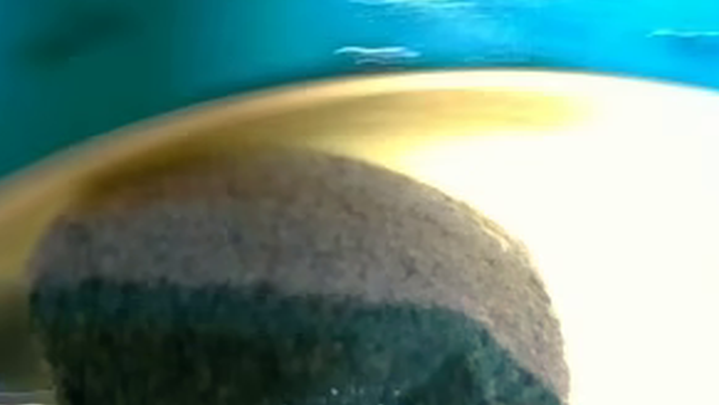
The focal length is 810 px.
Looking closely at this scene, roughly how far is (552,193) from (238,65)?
0.035 m

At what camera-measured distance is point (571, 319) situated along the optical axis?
8.8 centimetres

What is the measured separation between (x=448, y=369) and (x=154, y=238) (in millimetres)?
29

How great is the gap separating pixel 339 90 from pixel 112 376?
0.036 metres

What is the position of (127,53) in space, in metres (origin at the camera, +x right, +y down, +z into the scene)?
(-0.024, -0.016, 0.082)

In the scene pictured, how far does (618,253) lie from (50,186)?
59mm

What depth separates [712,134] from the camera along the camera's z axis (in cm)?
8.4

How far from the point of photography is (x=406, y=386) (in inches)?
2.74

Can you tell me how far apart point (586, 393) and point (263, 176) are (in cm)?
4.3

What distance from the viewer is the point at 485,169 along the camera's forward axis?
8.5 centimetres

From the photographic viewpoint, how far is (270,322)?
6.7cm

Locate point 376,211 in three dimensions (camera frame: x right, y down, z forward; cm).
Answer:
(0.1, 0.1, 7.8)

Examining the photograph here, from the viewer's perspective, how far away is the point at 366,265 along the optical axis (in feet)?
0.236

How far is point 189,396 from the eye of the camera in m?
0.065

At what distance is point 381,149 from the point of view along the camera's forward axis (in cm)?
8.4

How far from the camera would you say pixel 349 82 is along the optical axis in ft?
0.269

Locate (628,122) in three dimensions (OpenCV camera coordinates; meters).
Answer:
(0.026, -0.008, 0.084)
